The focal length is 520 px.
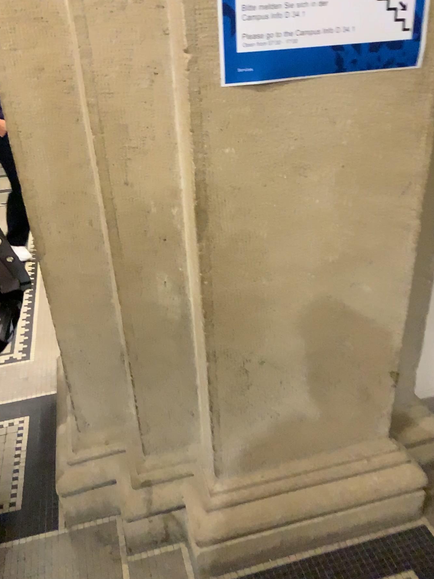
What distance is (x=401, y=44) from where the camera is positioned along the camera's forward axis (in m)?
1.02

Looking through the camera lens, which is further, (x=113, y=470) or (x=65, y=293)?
(x=113, y=470)

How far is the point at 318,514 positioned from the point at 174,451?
1.50 ft

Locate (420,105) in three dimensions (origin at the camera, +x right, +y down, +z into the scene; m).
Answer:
(0.43, -0.39, 1.10)

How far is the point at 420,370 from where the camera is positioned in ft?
6.02

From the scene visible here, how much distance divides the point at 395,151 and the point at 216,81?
17.1 inches

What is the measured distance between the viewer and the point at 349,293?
1.27 m

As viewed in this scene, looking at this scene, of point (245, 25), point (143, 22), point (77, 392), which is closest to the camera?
point (245, 25)

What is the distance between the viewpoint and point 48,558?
1.55 meters

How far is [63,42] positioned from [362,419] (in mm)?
1240

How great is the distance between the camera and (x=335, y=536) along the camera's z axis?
155 centimetres

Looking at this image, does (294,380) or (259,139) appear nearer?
(259,139)

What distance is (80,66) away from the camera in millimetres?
1048

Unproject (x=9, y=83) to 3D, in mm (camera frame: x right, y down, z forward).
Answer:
(-459, -454, 1148)

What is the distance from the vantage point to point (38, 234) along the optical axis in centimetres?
131

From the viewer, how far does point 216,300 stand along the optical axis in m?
1.18

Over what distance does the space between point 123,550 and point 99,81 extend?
132 centimetres

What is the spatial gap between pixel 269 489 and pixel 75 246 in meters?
0.87

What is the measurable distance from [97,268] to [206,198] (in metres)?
0.46

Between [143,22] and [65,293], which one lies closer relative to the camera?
[143,22]

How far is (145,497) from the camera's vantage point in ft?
4.95

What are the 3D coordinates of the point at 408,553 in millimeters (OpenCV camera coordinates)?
(563, 776, 1515)

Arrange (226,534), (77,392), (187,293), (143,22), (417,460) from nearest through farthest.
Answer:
(143,22), (187,293), (226,534), (77,392), (417,460)
